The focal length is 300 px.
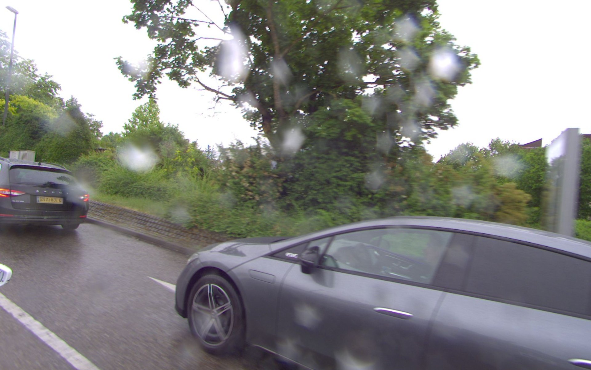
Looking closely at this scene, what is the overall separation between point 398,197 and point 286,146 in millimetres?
3072

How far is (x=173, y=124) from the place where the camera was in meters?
19.3

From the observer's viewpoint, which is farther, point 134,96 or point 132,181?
point 132,181

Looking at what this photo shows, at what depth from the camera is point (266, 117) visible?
9.24 meters

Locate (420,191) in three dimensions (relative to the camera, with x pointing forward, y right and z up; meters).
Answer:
(6.53, 2.65, 0.04)

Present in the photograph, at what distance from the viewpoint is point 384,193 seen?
6.91 metres

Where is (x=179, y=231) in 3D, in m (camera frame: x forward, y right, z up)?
(7.54, -2.91, -0.92)

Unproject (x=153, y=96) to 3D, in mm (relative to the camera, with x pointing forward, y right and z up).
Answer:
(10044, -4736, 3062)

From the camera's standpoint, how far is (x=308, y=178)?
25.0 ft

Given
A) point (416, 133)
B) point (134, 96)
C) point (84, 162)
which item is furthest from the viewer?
point (84, 162)

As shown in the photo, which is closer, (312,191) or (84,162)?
(312,191)

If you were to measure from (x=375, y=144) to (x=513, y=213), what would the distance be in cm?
319

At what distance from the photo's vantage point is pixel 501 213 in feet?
21.5

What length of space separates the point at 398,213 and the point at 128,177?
35.6 feet

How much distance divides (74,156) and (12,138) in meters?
5.25

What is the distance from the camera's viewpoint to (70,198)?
6281 millimetres

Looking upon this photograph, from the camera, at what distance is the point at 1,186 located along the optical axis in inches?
218

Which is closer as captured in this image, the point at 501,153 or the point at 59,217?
the point at 59,217

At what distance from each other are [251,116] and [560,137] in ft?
23.9

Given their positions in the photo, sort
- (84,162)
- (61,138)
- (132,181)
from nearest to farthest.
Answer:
(132,181) < (84,162) < (61,138)

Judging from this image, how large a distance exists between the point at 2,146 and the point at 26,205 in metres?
18.7

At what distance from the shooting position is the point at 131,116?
42194 mm

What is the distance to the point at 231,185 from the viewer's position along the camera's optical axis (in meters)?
7.71
